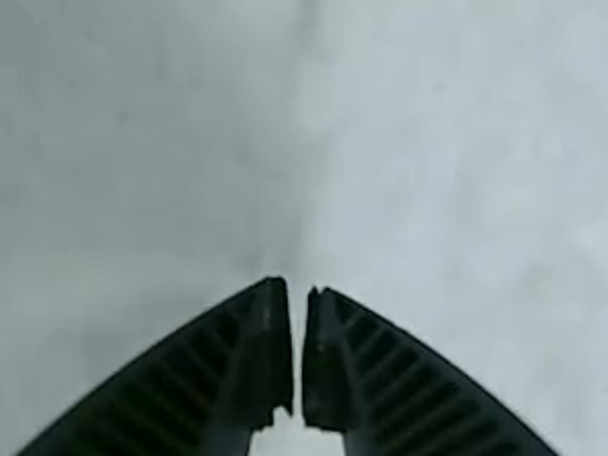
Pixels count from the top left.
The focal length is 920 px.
What's the z-distance of the point at (167, 183) from the camera (centimeters)? A rough figure will do. Number only.
13
distance from camera to the point at (189, 343) (centimeters)? A rough figure will do. Number only.
11
Tell me how far into the scene the point at (203, 150) sits, measured from the camera. [centimeters] A rough figure will do. Number only.
13
Camera-to-point at (61, 384) range (centimeters)? A rough figure will do. Number only.
14
Estimate the distance from the camera to the point at (201, 404). [centimeters] A rough figure will do. Number only.
10
Quick check: how far is the point at (477, 333) from the point at (203, 150) (centimeters)? A rough figure will do. Number only.
5
From where this photo was taken, how far away is the point at (319, 185) (centimeters)? A rough figure will do. Number only.
13
The point at (477, 333) — depth (centimeters)? A rough figure will do. Number only.
13
